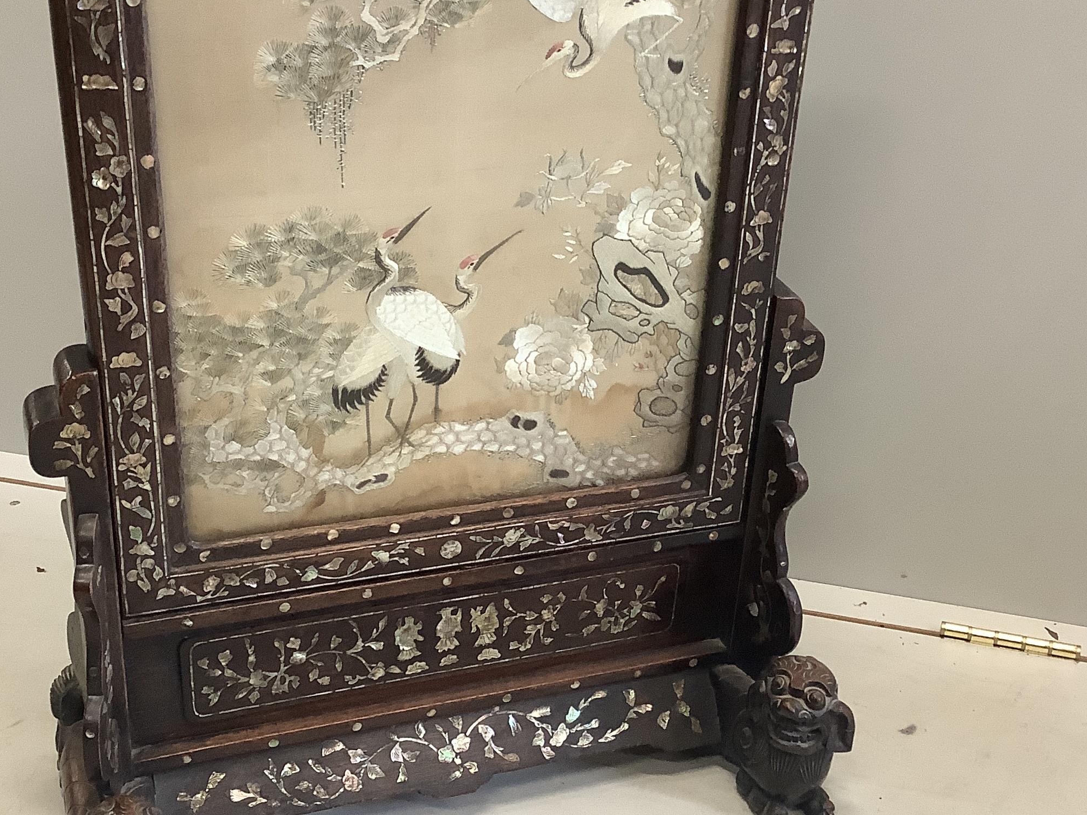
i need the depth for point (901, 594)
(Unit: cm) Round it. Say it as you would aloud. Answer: One hundred eighty-three centimetres.
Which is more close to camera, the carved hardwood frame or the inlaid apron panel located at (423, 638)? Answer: The carved hardwood frame.
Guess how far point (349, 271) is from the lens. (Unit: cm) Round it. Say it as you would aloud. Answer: One hundred thirty-six centimetres.
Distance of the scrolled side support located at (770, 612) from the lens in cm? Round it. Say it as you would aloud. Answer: One hundred fifty-four centimetres.
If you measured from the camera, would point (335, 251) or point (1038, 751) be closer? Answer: Point (335, 251).
